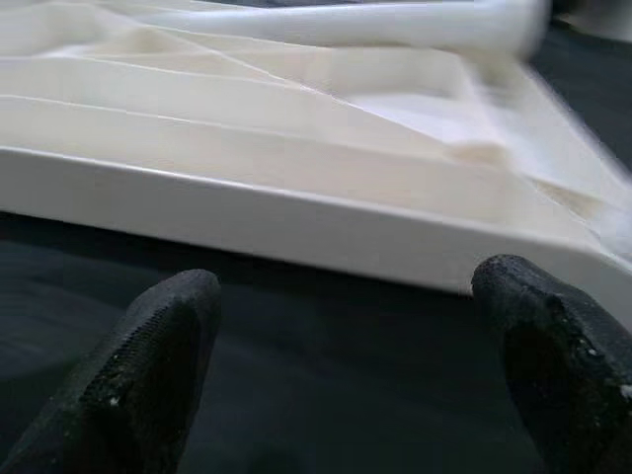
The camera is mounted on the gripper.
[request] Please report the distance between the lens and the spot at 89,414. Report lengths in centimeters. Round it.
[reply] I'd say 6cm.
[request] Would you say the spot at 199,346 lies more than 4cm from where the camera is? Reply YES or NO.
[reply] YES
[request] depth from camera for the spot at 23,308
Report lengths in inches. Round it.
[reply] That's 6in.
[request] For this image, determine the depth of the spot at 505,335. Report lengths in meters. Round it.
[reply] It's 0.09m away.
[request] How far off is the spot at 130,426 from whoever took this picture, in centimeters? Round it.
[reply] Roughly 6cm from the viewpoint.
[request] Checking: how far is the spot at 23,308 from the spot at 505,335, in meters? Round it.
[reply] Roughly 0.17m.
